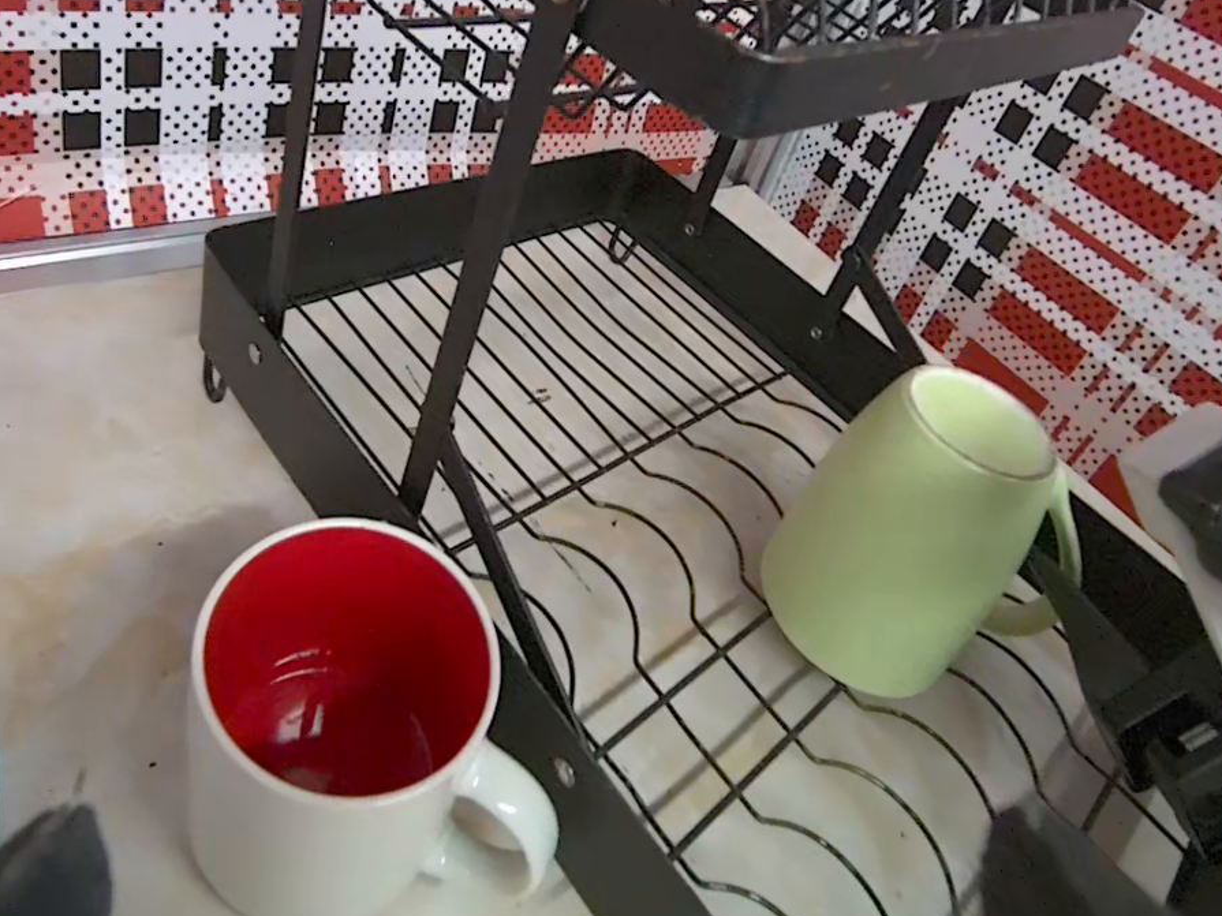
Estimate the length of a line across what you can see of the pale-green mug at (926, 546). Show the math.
Real size ≈ 12.1 cm
Endpoints: (811, 662), (1043, 430)
Size in the image = sqrt((1043 - 811)^2 + (662 - 430)^2) = 328 px
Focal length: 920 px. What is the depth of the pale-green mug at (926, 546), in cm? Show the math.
Distance = focal length * real size / size in the image = 920 * 12.1 / 328 = 33.9 cm
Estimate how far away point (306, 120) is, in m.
0.308
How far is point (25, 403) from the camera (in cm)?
38.6
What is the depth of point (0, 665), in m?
0.308
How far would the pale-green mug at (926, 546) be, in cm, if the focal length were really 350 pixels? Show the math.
Distance = focal length * real size / size in the image = 350 * 12.1 / 328 = 12.9 cm
